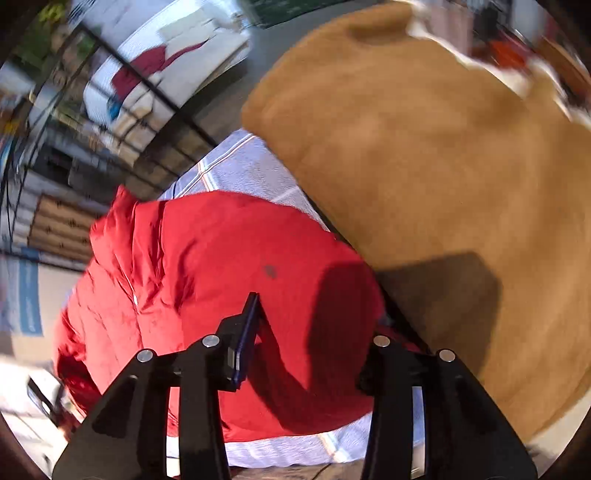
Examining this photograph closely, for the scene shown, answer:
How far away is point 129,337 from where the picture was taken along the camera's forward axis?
320mm

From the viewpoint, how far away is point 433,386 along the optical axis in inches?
2.29

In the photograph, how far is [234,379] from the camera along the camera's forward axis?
0.068m

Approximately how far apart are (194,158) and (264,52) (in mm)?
1019

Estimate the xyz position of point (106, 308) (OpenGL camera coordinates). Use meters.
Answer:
(-0.425, -0.156, -0.364)

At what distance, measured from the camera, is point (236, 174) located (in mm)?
398

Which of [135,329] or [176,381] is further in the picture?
[135,329]

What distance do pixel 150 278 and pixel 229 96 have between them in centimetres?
140.1

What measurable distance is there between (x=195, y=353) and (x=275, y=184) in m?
0.323

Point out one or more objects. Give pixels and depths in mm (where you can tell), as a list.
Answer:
- tan garment (425, 148)
- checked bedsheet (236, 166): 403 mm

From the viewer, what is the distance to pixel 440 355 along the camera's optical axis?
0.215 feet

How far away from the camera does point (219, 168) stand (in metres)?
0.417

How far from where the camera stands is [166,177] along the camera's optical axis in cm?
123.2

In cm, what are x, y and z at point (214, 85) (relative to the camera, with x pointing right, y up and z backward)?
(-60.6, 115.0, -133.8)

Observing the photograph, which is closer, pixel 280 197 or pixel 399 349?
pixel 399 349

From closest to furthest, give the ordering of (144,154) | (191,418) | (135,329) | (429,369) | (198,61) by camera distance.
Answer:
(191,418), (429,369), (135,329), (198,61), (144,154)

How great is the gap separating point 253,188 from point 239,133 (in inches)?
5.94

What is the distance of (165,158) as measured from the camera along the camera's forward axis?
128.6 cm
